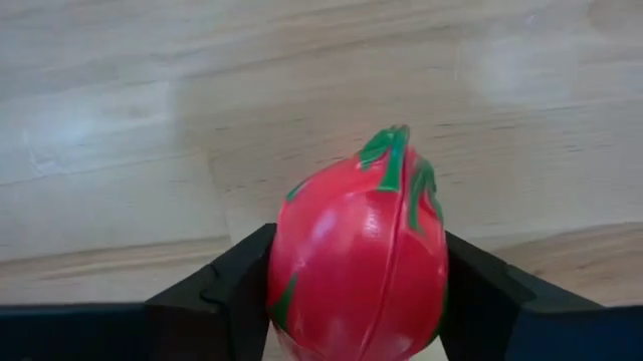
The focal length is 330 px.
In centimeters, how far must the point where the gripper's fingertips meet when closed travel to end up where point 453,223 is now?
3.5

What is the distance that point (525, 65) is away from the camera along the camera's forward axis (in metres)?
0.091

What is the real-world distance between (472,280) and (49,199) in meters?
0.136

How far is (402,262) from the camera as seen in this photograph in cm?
7.3

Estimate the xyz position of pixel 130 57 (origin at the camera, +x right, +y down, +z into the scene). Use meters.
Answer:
(-0.056, -0.036, 0.093)

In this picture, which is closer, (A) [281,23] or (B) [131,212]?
(A) [281,23]

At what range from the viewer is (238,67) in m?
0.093

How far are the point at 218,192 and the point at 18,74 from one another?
66 millimetres

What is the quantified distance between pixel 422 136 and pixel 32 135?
0.405 ft

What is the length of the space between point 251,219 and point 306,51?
0.058 metres

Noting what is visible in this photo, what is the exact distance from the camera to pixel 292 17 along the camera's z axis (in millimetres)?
87

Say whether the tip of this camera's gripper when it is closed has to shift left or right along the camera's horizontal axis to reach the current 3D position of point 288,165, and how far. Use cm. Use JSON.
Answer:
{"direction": "left", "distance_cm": 2.1}

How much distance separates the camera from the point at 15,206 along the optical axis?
4.48 inches

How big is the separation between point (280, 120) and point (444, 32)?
52 millimetres

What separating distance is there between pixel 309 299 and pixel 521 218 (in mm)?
81

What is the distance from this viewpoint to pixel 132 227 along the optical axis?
0.116m

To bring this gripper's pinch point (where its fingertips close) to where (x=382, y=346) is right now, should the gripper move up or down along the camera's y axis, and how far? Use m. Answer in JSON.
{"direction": "down", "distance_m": 0.020}

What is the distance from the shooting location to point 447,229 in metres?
0.114

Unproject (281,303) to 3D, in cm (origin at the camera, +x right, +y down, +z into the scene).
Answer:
(-1.0, 2.9, 7.9)

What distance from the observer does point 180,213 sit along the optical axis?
113mm

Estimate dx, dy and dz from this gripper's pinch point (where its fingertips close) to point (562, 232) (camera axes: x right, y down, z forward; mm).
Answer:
(73, -2, 3)

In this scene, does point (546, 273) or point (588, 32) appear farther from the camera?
point (546, 273)

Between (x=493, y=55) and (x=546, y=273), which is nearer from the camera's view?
(x=493, y=55)

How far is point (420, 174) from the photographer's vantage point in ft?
0.264

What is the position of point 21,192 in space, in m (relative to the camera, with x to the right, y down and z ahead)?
(-0.105, 0.003, 0.111)
